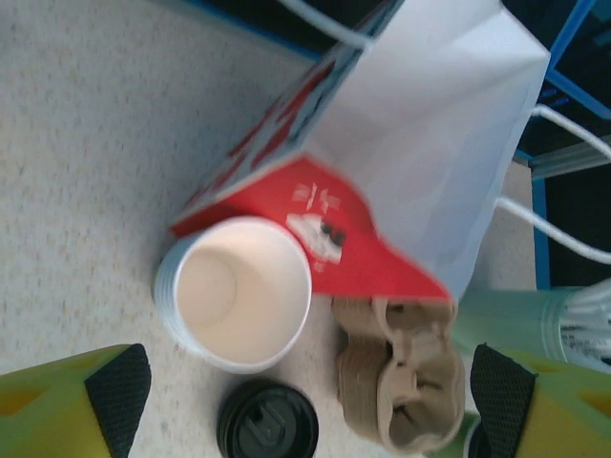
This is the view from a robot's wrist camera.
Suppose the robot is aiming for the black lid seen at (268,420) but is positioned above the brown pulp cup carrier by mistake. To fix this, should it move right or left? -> left
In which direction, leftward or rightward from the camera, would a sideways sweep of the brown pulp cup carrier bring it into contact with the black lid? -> leftward
